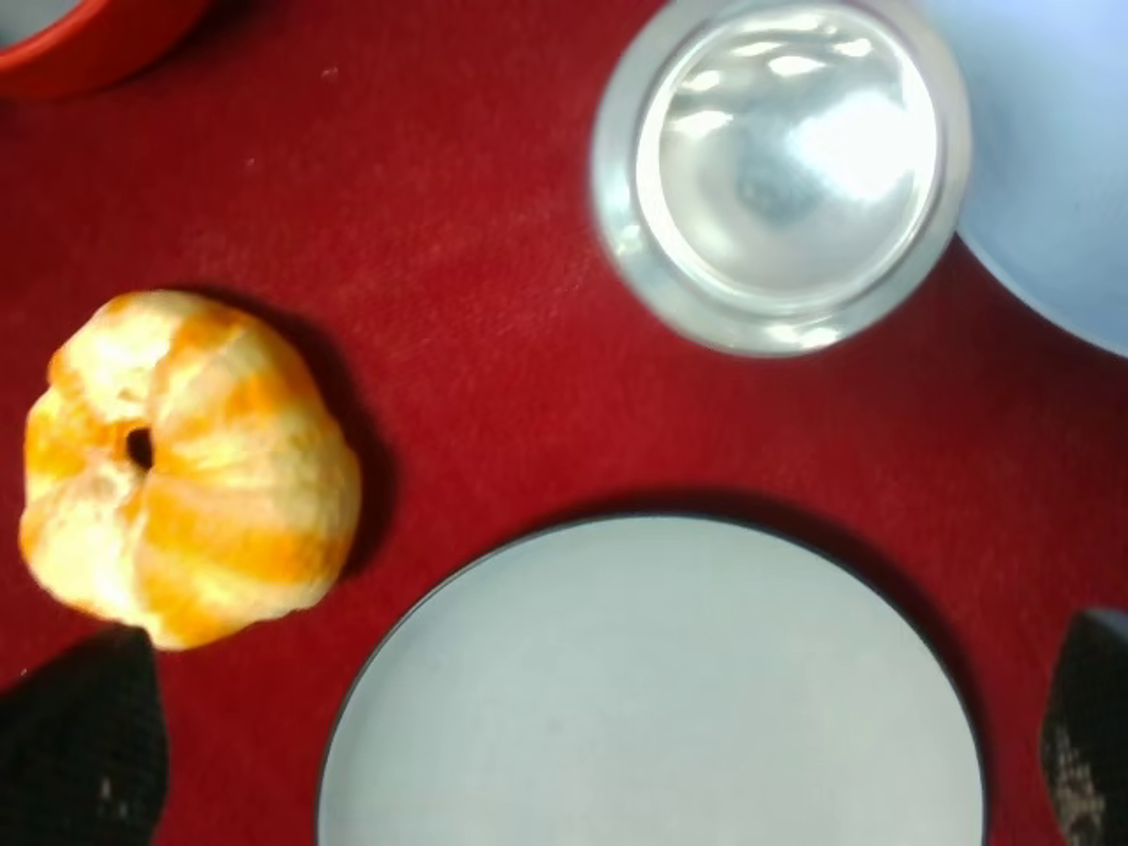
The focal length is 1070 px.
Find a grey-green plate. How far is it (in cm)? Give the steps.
Pixel: (651, 697)
Opposite edges: (356, 678), (952, 678)
Size in the image = 952 - 356 = 596 px
Actual size ≈ 19.6 cm
Depth = focal length · actual size / size in the image = 1070 · 19.6 / 596 = 35.2 cm
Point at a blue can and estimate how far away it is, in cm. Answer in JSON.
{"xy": [779, 166], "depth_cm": 18.0}
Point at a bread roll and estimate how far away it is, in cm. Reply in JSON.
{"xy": [187, 466], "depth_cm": 31.7}
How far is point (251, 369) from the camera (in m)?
0.320
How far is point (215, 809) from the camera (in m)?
0.382
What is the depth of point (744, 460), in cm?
36.0
